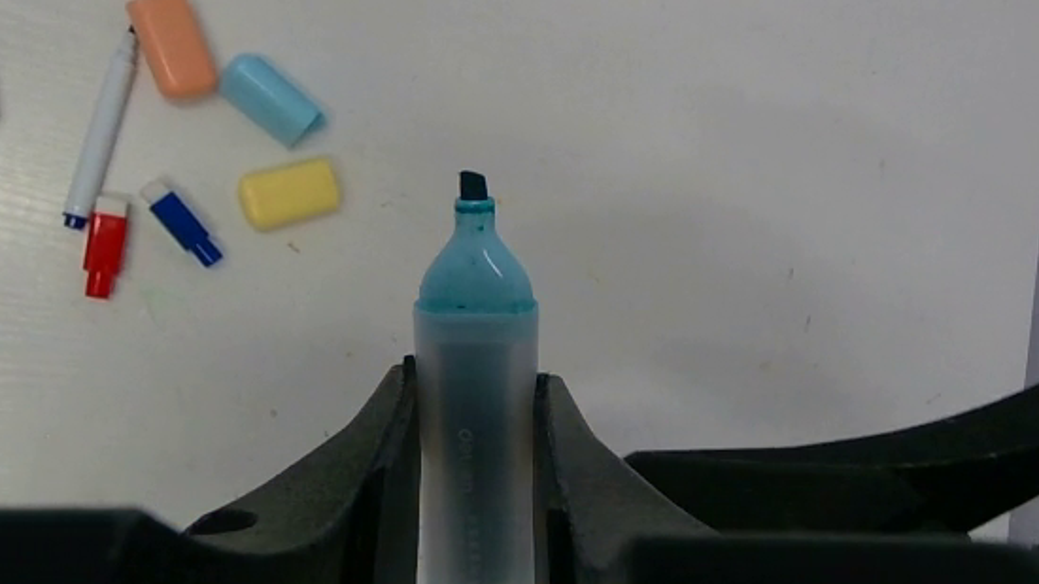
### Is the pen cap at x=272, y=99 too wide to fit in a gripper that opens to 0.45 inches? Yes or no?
Yes.

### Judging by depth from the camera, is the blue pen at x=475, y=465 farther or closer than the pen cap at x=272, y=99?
closer

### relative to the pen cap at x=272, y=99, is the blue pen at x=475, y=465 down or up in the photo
down

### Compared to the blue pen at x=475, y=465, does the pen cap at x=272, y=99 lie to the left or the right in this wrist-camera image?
left

